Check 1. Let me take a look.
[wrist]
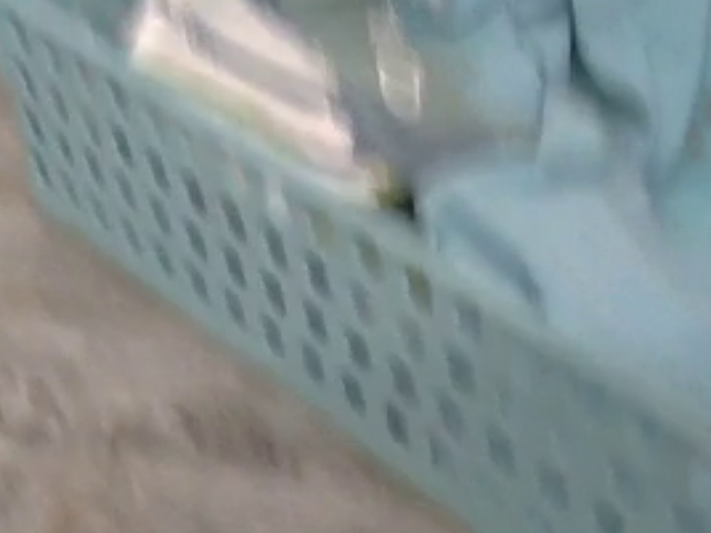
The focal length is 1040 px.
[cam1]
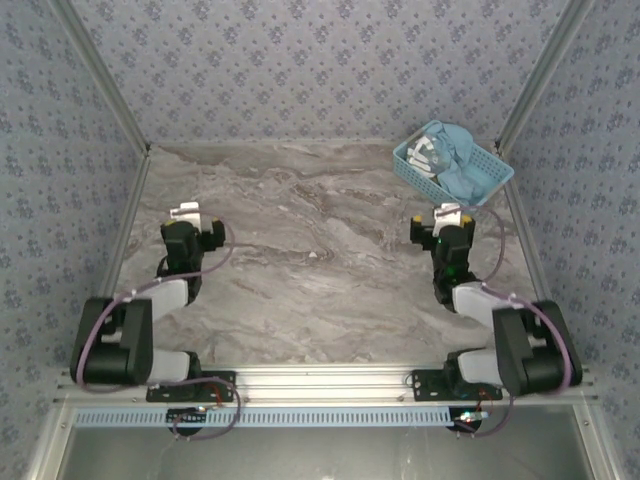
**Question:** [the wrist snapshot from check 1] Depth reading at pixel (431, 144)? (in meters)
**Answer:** 0.319 m

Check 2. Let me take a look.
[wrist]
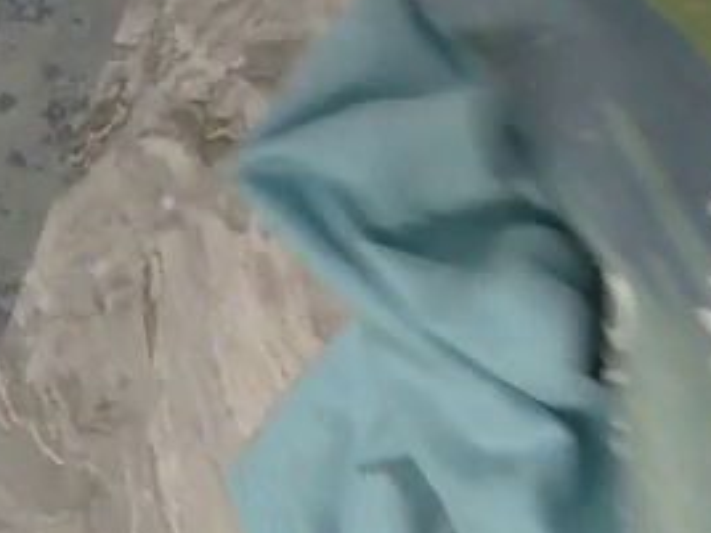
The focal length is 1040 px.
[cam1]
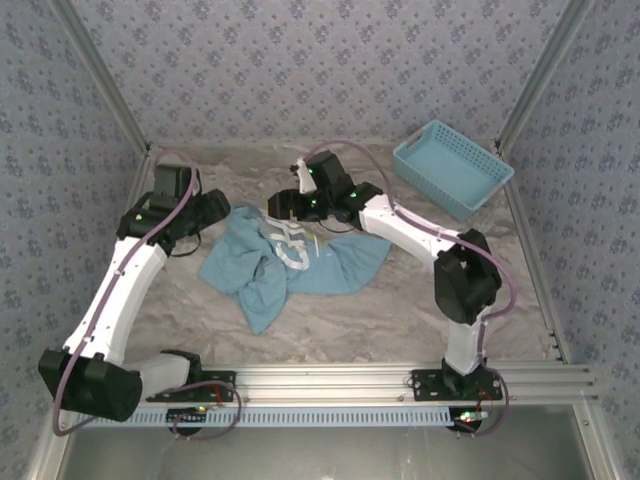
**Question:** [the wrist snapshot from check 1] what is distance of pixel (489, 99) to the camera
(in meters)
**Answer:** 0.344 m

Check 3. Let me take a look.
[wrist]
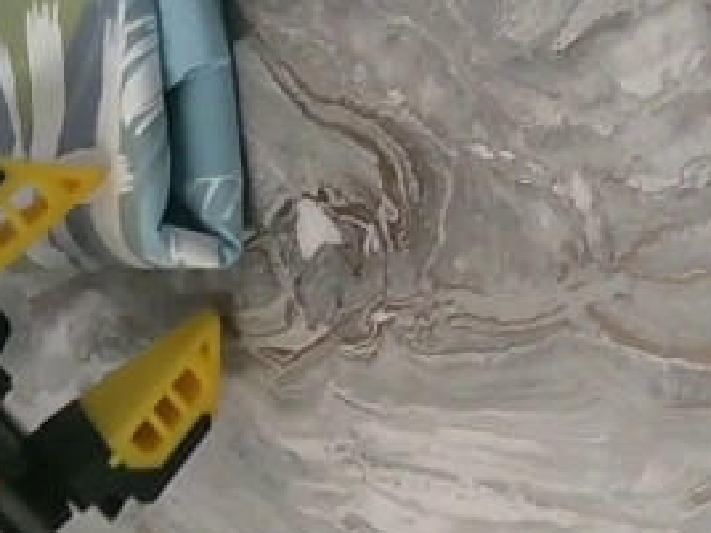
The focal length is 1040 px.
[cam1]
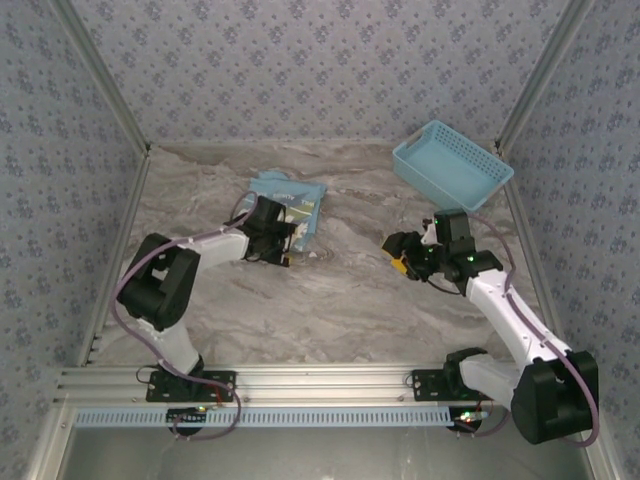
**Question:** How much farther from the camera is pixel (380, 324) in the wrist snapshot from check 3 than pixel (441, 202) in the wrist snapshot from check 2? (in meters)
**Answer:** 0.099 m

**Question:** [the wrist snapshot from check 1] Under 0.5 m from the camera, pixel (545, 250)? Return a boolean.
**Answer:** true

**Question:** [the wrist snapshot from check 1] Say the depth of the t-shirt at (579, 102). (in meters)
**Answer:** 0.366 m

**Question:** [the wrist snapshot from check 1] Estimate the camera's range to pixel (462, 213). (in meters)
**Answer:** 0.283 m

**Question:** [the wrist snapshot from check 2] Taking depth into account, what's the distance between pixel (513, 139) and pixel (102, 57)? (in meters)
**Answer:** 0.446 m

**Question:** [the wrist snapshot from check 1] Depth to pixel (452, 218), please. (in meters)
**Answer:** 0.283 m

